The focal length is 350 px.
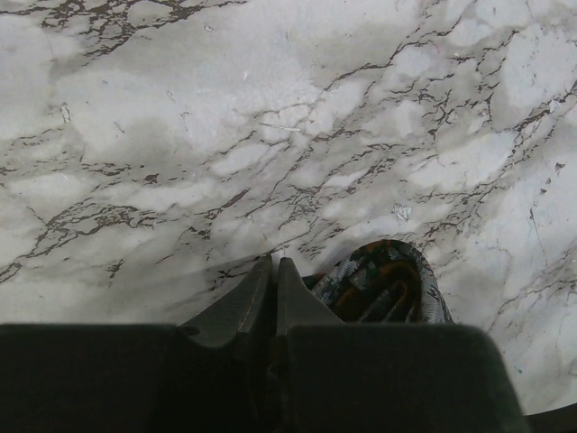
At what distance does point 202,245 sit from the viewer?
14.1 cm

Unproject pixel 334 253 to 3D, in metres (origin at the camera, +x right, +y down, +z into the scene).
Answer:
(0.020, 0.015, 0.165)

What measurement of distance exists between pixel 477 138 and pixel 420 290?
0.09 m

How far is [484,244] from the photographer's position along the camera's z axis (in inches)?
7.94

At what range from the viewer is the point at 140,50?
0.12 metres

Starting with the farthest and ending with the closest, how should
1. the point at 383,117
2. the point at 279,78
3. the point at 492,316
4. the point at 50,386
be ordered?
the point at 492,316 → the point at 383,117 → the point at 279,78 → the point at 50,386

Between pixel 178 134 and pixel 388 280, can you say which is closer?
pixel 178 134

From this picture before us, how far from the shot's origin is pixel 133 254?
13.2cm

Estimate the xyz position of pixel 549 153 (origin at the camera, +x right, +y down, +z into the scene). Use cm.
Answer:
(15.7, -4.1, 21.2)

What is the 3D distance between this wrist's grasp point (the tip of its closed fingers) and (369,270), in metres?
0.04

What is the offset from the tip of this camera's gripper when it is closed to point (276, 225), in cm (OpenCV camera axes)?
(0.0, -1.7, 0.3)

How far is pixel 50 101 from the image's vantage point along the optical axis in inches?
4.56

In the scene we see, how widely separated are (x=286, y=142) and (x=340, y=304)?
7.3 centimetres

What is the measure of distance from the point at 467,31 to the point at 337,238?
125 mm

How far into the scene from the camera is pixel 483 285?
8.12 inches

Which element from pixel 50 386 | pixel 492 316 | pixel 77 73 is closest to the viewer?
pixel 50 386

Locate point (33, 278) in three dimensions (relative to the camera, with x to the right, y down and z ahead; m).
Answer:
(-0.089, 0.020, 0.121)

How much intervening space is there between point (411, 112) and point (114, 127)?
5.14 inches

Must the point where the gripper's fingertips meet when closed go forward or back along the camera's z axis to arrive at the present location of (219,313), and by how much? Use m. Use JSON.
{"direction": "back", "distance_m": 0.062}

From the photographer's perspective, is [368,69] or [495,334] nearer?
[368,69]

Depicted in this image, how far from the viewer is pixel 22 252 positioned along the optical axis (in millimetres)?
119

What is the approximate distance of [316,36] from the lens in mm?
147

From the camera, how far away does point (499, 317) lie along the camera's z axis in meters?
0.22

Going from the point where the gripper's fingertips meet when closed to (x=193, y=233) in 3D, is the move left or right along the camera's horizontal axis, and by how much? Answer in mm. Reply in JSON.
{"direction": "left", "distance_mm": 32}

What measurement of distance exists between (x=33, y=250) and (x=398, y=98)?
16.2cm
